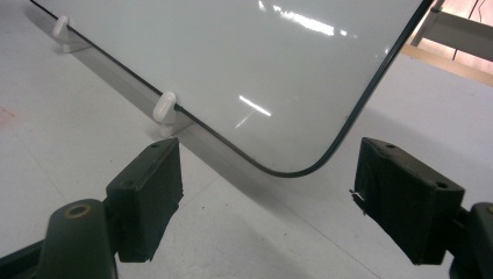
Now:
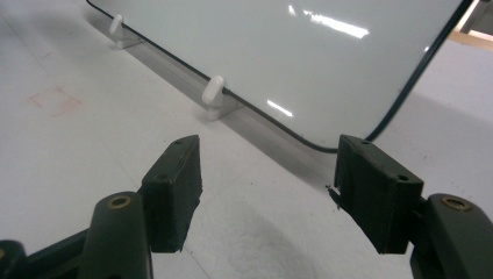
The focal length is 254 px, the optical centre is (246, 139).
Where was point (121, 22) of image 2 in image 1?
[66, 24]
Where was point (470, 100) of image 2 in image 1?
[416, 115]
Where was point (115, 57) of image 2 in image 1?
[60, 63]
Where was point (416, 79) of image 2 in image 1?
[362, 107]
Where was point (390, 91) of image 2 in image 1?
[337, 117]
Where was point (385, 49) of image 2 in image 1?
[333, 75]
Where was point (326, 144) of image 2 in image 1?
[277, 168]
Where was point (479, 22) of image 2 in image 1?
[430, 31]
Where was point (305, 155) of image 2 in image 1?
[260, 174]
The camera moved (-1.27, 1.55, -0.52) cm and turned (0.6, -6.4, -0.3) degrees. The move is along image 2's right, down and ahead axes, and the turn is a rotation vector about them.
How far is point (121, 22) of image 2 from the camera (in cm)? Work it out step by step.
Same point in image 1: (66, 24)
Lens distortion: small
Corrected for the turn = (66, 24) rotated by (-0.6, 6.4, 0.3) degrees = (107, 34)
Shift in x = 107 - 121 = -14 px
Pixels from centre = 107 - 246 = -139 px
Depth = (focal length * move right - pixels from centre * move ahead) / shift = (254 * (-1.27) - (-139) * (-0.52)) / (-14) = (-322.58 - 72.28) / (-14) = -394.86 / (-14) = 28.2 cm
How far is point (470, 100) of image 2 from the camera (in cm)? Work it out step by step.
Same point in image 1: (416, 115)
Lens distortion: small
Corrected for the turn = (416, 115) rotated by (-0.6, 6.4, 0.3) degrees = (461, 117)
Shift in y = 117 - 100 = 17 px
Pixels from centre = 117 - 139 = -22 px
Depth = (focal length * move down - pixels from centre * move ahead) / shift = (254 * 1.55 - (-22) * (-0.52)) / 17 = (393.7 - 11.44) / 17 = 382.26 / 17 = 22.5 cm
